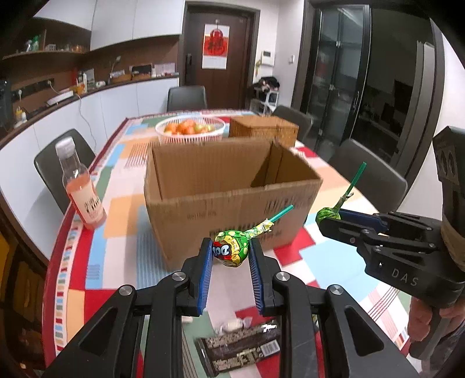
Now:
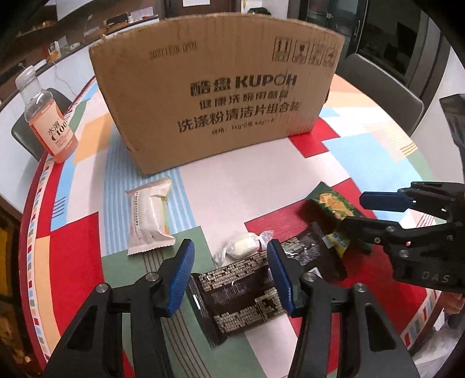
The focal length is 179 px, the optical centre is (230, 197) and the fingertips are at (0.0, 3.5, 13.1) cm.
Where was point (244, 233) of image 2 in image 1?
[234, 318]
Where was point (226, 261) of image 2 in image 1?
[222, 333]
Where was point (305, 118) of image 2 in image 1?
[286, 237]
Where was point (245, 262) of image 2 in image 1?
[233, 334]
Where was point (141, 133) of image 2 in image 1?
[175, 251]
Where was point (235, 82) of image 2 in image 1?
[238, 228]
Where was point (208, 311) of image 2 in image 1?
[209, 359]
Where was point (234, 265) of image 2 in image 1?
[226, 335]
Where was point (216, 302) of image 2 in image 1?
[214, 354]
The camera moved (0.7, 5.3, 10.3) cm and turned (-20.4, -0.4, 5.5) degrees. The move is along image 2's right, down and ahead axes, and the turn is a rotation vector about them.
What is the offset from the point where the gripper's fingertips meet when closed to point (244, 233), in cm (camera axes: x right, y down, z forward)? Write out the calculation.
Same point in image 1: (234, 318)
Lens distortion: too large to triangulate
Depth ≈ 15.6 cm
Right of the camera = (x - centre x) × depth / focal length = (244 - 230) × 15.6 / 179 = 1.2 cm
Down from the camera = (y - centre y) × depth / focal length = (233 - 197) × 15.6 / 179 = 3.1 cm
Offset = (right, down, depth) - fingertips = (1.2, 3.1, 15.6) - (0.0, 3.5, 13.1) = (1.2, -0.4, 2.5) cm
Would closing now pinch that exact spot? no
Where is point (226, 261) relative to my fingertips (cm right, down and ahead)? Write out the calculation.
Same point in image 1: (222, 333)
Lens distortion: too large to triangulate
Depth ≈ 14.3 cm
Right of the camera ≈ -0.3 cm
Down from the camera ≈ 5.3 cm
Offset = (right, down, depth) - fingertips = (-0.3, 5.3, 14.3) - (0.0, 3.5, 13.1) = (-0.3, 1.8, 1.2) cm
Would closing now pinch that exact spot? no
